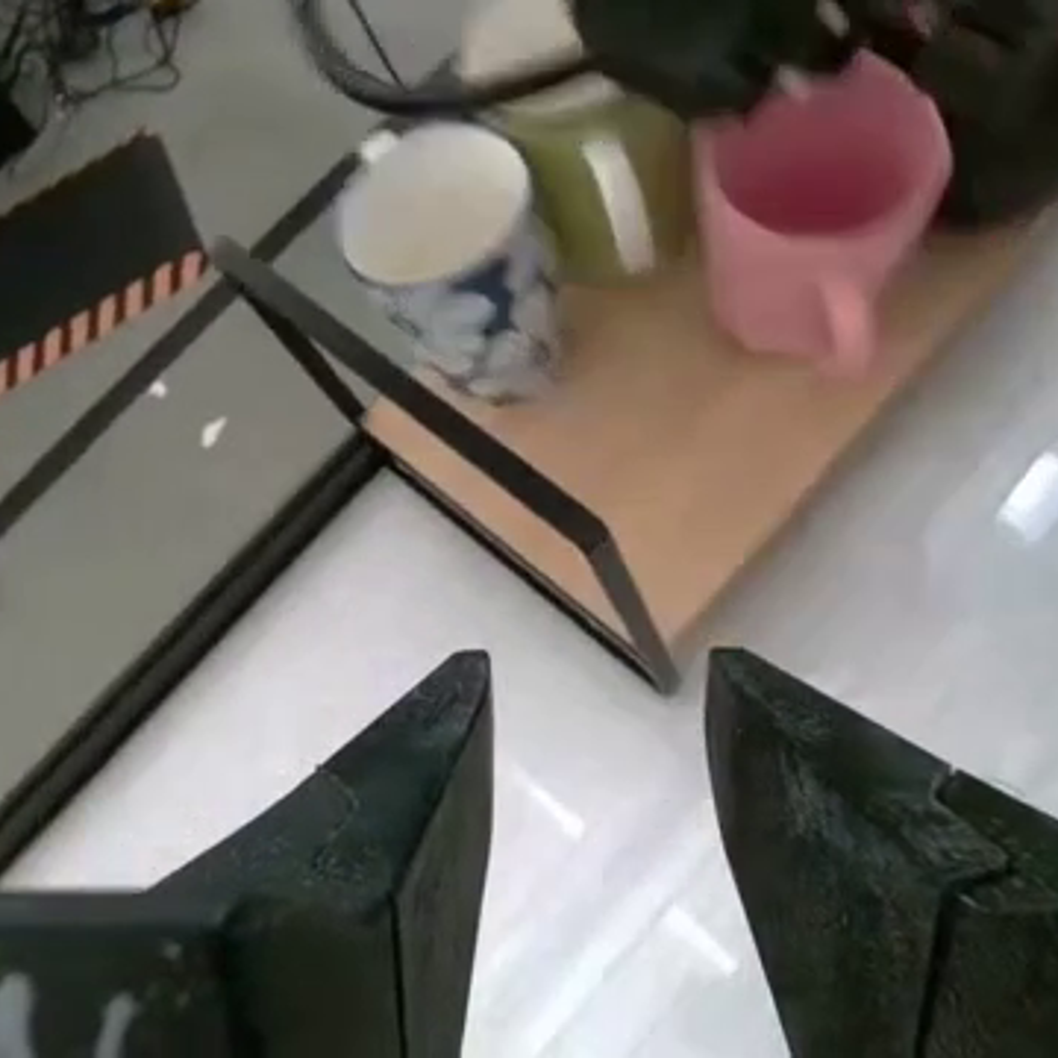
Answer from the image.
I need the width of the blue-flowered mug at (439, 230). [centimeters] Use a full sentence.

The blue-flowered mug at (439, 230) is approximately 7.4 centimeters in width.

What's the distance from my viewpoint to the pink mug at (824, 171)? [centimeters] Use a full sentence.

From the viewpoint of this photo, the pink mug at (824, 171) is 38.0 centimeters away.

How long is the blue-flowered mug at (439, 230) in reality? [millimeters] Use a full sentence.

The span of the blue-flowered mug at (439, 230) along its longest direction is 117 millimeters.

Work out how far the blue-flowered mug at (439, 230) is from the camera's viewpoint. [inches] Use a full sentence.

The depth of the blue-flowered mug at (439, 230) is 14.9 inches.

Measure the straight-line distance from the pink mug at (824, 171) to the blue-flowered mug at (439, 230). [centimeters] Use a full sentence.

Taking depth into account, the pink mug at (824, 171) and the blue-flowered mug at (439, 230) are 15.6 centimeters apart.

